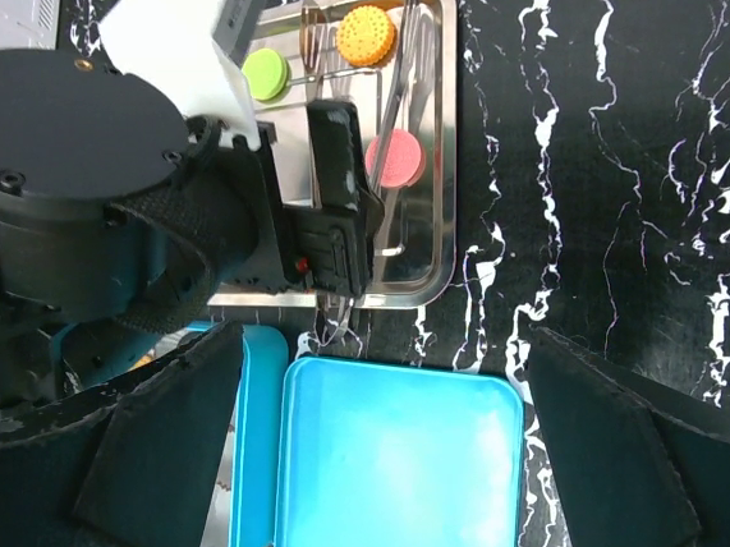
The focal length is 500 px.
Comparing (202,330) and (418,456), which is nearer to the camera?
(418,456)

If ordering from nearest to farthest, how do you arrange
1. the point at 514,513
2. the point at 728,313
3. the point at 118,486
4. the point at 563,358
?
the point at 118,486 → the point at 563,358 → the point at 728,313 → the point at 514,513

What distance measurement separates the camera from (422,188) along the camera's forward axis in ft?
1.24

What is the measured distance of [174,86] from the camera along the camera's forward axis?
8.01 inches

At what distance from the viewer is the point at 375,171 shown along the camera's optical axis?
1.274 feet

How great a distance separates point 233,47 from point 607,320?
27.1cm

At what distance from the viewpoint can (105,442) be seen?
0.264 ft

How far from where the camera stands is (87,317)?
5.99 inches

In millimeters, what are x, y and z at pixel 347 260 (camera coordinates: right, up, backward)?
(-9, 7, -251)

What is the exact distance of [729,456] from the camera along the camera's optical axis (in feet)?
0.19

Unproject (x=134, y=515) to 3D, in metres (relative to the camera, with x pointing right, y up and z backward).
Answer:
(-0.041, -0.043, -0.090)

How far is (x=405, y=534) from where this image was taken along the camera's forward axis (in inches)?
14.30

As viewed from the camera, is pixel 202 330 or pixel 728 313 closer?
pixel 728 313

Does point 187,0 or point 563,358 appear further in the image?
point 187,0

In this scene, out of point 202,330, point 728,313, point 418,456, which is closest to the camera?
point 728,313

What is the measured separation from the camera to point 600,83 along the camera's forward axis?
0.33 m

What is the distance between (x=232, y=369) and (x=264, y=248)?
11.0cm

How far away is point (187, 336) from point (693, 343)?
38.6 cm

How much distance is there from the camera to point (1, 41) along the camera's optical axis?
1.713ft

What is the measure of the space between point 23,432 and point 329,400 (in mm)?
332

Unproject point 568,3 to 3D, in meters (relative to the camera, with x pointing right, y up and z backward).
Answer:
(0.144, 0.191, -0.345)

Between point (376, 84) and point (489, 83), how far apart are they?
91mm

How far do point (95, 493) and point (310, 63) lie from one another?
41.0cm
